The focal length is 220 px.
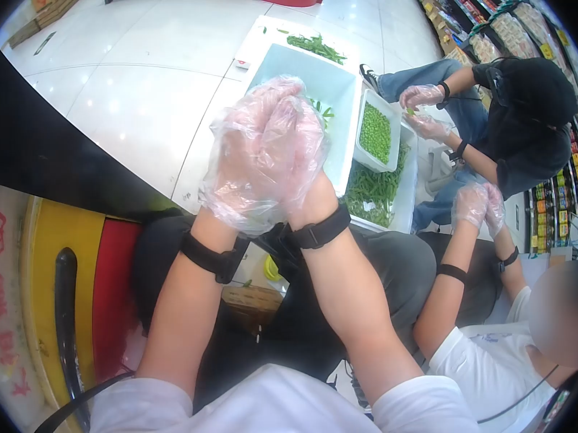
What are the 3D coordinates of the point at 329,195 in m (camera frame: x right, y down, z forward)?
(0.041, -0.021, 0.221)

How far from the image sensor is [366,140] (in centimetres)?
73.9

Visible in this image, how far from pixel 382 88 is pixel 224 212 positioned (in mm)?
1050

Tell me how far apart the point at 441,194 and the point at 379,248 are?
525mm

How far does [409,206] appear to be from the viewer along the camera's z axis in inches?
31.88

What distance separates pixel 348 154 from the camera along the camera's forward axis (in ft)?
2.002

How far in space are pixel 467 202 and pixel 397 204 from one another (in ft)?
1.699

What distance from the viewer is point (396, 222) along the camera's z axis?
0.836 m

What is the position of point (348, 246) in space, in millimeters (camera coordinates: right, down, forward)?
(65, 33, 234)

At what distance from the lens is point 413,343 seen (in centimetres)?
34.2

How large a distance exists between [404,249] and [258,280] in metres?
0.555

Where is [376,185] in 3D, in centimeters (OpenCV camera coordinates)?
(36.6, -13.1, 87.1)

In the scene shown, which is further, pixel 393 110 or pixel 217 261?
pixel 393 110

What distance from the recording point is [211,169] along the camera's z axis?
0.185m

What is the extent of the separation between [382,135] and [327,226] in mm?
702

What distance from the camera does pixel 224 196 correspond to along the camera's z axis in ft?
0.606

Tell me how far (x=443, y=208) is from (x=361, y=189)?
34.2 cm

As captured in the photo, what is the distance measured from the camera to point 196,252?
207 mm

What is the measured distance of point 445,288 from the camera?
31.8 cm

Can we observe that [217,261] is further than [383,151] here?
No
